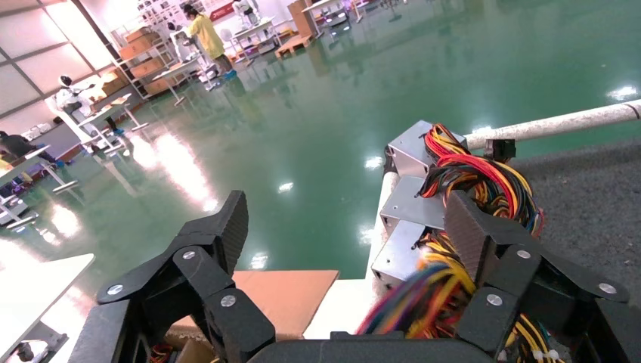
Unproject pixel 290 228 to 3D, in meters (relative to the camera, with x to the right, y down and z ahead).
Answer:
(-0.213, 0.288, 2.161)

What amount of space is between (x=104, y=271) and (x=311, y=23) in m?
5.698

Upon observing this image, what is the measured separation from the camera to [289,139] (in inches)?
129.63

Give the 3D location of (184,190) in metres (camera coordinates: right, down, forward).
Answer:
(-1.377, 0.054, 3.255)

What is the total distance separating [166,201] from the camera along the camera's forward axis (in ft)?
10.464

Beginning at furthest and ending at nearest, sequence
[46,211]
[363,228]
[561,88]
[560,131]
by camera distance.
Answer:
[46,211]
[561,88]
[363,228]
[560,131]

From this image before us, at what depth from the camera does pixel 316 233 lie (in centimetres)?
203.1

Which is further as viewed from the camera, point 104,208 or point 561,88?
point 104,208

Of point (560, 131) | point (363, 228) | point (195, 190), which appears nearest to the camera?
point (560, 131)

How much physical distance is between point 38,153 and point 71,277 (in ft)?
17.008

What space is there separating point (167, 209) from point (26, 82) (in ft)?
17.733

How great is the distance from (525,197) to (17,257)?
4715 millimetres

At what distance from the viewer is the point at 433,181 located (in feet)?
1.130

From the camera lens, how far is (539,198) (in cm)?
46.3

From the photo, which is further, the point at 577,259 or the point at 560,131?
the point at 560,131

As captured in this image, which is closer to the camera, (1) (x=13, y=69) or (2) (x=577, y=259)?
(2) (x=577, y=259)

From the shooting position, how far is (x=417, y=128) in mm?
459

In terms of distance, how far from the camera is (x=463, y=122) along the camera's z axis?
7.906ft

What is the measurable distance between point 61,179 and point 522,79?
6440mm

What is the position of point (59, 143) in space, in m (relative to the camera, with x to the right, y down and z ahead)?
(-4.735, -0.742, 5.855)

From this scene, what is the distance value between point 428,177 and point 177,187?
3.414 m

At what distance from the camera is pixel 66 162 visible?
19.555 ft

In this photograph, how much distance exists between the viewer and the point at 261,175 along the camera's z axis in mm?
2893
